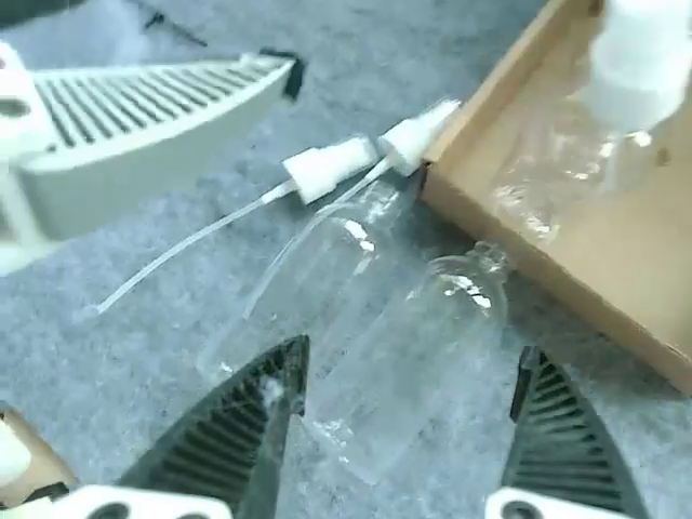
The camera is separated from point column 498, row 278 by 0.21 meters.
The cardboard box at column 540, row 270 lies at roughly 0.21 meters from the camera.
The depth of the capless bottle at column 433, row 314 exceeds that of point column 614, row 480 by 0.14 meters.
